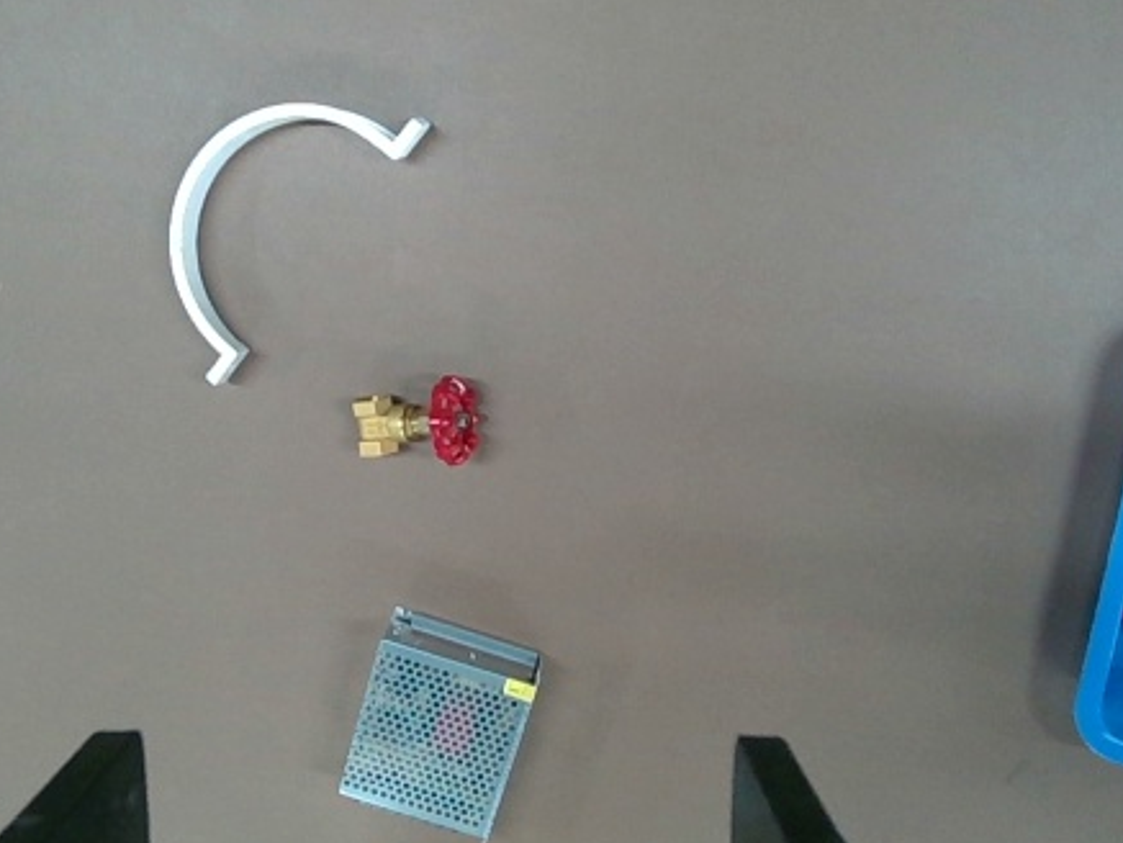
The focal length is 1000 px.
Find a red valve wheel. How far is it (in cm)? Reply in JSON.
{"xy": [456, 417], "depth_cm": 56.7}
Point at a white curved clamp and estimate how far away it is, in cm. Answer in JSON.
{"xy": [399, 145], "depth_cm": 56.3}
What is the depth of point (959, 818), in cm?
62.7
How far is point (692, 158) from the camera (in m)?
0.57
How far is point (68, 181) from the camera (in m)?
0.61
